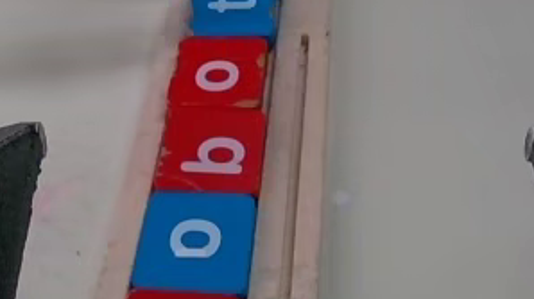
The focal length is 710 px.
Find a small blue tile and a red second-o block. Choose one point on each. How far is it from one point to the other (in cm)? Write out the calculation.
Small blue tile: at (196, 246), depth: about 19.3 cm
Red second-o block: at (212, 151), depth: about 21.2 cm
Gap across the image: about 2.5 cm
Depth gap = 21.2 - 19.3 = 1.9 cm
Distance = sqrt(gap across the image^2 + depth gap^2) = sqrt(2.5^2 + 1.9^2) = 3.1 cm
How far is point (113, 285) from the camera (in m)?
0.190
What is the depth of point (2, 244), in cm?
8.5
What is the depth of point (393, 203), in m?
0.202
